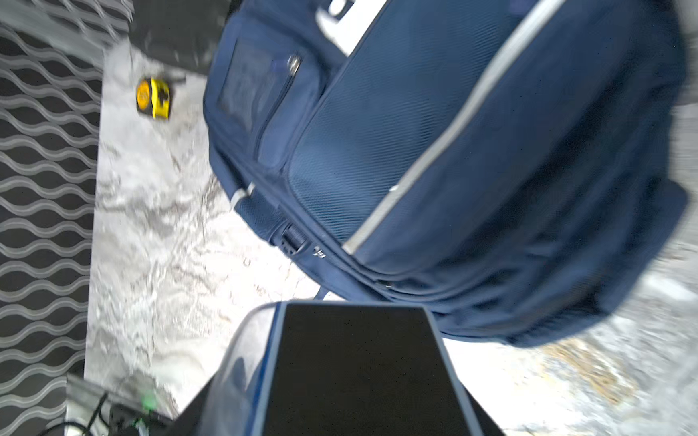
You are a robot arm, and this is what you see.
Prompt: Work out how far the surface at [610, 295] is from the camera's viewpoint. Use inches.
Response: About 7.3 inches.

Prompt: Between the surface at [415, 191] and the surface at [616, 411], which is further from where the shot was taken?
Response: The surface at [616, 411].

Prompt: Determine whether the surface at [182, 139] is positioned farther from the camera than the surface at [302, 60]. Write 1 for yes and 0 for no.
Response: 1

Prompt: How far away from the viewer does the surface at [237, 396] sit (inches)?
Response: About 2.5 inches.

